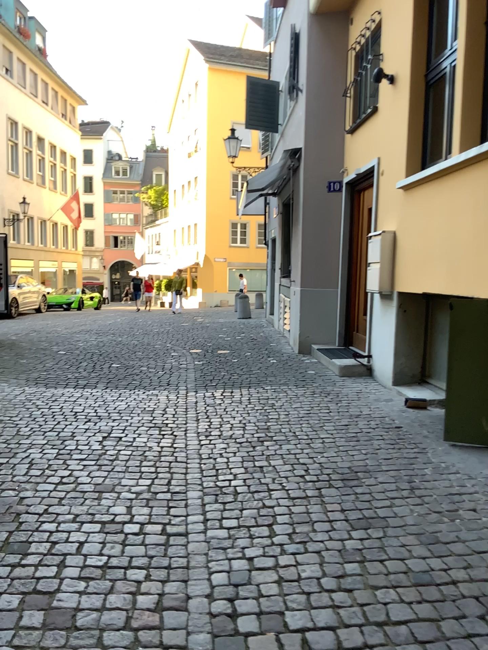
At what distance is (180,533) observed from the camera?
261 cm

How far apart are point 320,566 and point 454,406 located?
1994 mm

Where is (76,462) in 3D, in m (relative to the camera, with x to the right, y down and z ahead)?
(-1.07, 0.93, 3.46)

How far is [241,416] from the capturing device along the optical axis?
4727mm

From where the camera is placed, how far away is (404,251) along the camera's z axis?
16.1ft

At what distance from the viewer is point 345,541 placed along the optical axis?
8.27ft

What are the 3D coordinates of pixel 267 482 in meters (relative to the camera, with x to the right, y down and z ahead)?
(0.14, 0.99, 3.24)

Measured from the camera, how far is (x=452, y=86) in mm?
4219

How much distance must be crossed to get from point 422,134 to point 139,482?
3588 millimetres

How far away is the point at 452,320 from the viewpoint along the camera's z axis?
153 inches

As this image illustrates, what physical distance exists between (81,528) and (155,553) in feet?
1.43

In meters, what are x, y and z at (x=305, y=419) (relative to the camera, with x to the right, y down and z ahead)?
(0.53, 0.86, 4.61)

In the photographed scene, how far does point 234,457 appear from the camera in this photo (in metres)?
3.69

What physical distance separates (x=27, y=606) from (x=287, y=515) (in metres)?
1.30

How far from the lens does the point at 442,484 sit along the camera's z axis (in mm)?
3152

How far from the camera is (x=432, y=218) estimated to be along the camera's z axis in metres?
4.52

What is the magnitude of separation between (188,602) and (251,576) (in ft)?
0.98

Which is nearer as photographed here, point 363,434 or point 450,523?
point 450,523

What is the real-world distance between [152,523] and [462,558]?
4.77 ft
